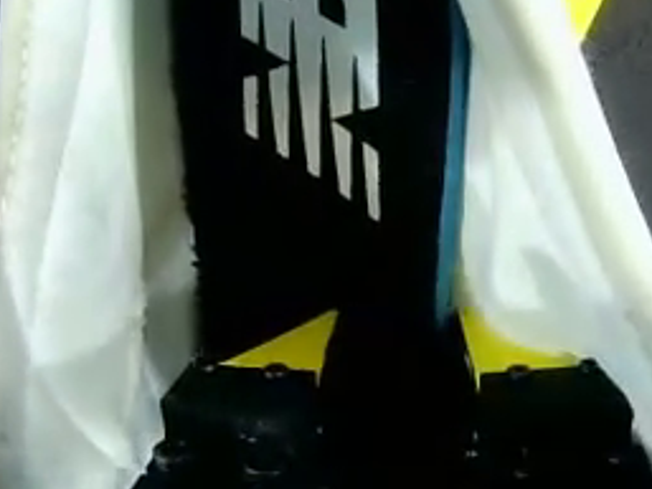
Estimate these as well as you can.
The distance between the lens and the spot at pixel <356, 198> is 10.4 centimetres.
Straight-line distance, the black insole located at <315, 57> to the spot at pixel <343, 69>: 0.6 centimetres.
Looking through the camera, the black insole located at <315, 57> is about 9.7 centimetres away.
